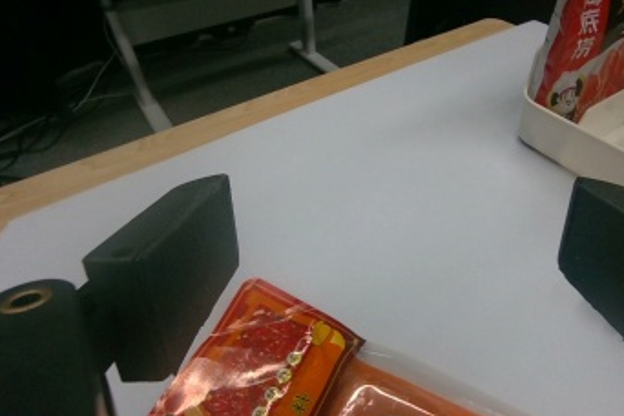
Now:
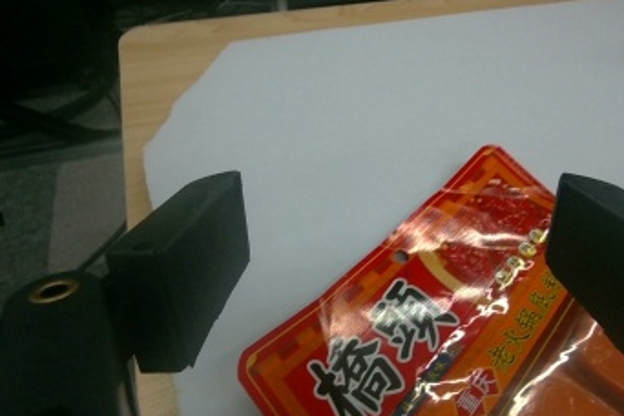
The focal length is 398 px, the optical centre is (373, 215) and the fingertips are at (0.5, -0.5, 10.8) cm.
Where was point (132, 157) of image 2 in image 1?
out of view
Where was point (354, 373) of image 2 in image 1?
out of view
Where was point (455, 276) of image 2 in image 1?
out of view
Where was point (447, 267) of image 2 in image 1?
out of view
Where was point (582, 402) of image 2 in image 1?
out of view
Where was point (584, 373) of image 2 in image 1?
out of view
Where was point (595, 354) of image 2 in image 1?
out of view
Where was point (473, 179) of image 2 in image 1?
[238, 316]
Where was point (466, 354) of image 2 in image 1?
out of view
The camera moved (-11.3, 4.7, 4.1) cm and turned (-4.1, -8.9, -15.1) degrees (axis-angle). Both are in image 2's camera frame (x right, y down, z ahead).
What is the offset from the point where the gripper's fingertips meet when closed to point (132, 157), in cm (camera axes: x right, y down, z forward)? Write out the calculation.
In image 1: out of view, so can't triangulate
Depth ≈ 24.8 cm
Right of the camera ≈ -15.2 cm
Down from the camera ≈ -3.7 cm
Offset = (right, down, depth) − fingertips = (-15.2, -3.7, 24.8) − (0.5, -0.5, 10.8) = (-15.7, -3.2, 14.0) cm
If I closed now, would that point be between the fingertips? no
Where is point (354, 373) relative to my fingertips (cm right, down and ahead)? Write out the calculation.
In image 1: out of view, so can't triangulate
Depth ≈ 15.4 cm
Right of the camera = (x − centre x) × depth / focal length = (354 − 373) × 15.4 / 398 = -0.7 cm
Down from the camera = (y − centre y) × depth / focal length = (373 − 215) × 15.4 / 398 = 6.1 cm
Offset = (right, down, depth) − fingertips = (-0.7, 6.1, 15.4) − (0.5, -0.5, 10.8) = (-1.2, 6.6, 4.6) cm
If I closed now, would that point be between the fingertips? no
